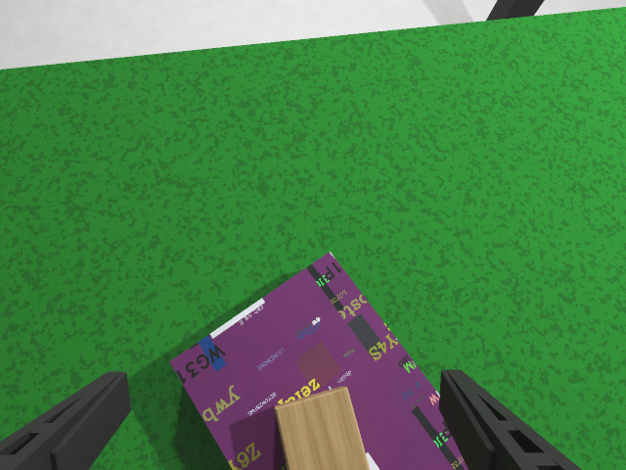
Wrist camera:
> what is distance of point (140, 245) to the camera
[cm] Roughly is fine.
About 30 centimeters
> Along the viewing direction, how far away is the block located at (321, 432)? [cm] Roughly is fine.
About 21 centimeters
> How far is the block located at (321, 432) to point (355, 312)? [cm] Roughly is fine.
About 8 centimeters
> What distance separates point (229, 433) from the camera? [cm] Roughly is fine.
About 23 centimeters
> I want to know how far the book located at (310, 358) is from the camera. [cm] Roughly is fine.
About 25 centimeters
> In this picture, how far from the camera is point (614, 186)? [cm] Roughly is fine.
About 35 centimeters
